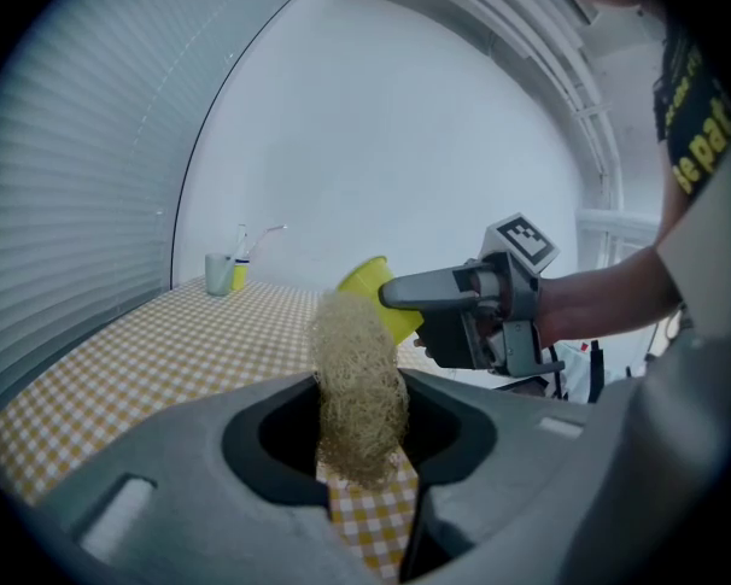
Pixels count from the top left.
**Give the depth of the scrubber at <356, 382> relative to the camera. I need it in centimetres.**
7 cm.

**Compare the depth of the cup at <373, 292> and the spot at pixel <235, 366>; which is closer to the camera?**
The cup at <373, 292>.

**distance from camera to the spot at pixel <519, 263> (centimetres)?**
14 cm.

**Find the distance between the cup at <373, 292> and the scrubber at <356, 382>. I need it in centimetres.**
10 cm.

